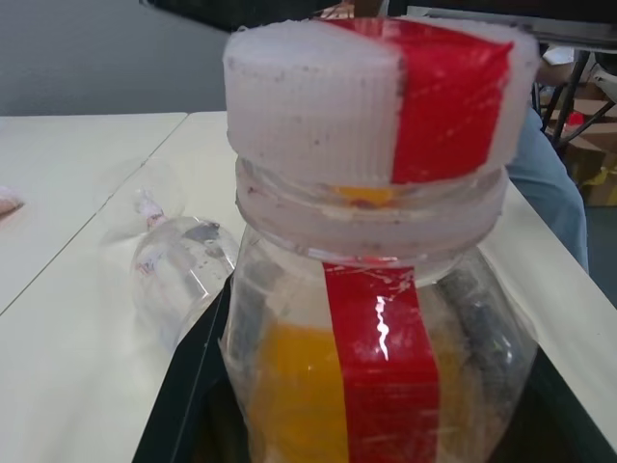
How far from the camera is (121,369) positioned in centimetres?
21.2

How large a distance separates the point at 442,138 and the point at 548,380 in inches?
1.80

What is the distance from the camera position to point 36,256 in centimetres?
30.5

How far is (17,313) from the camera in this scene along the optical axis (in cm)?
25.3

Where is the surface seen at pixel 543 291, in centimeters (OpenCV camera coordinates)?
(15.4, 3.8, 24.8)

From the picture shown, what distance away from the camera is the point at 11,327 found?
0.795 feet

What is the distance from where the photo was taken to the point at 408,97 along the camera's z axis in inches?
2.45

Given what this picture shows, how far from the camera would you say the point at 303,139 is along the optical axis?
66 mm

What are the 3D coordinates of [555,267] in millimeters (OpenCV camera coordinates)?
(175, 24, 268)

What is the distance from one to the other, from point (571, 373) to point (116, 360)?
251mm

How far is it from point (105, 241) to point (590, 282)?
36.7 cm

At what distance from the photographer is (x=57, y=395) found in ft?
0.655

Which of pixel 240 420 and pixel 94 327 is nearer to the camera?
pixel 240 420

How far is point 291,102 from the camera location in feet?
0.211

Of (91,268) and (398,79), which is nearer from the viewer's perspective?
(398,79)

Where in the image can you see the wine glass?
[178,259]

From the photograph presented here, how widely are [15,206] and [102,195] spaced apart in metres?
0.082

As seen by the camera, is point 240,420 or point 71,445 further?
point 71,445
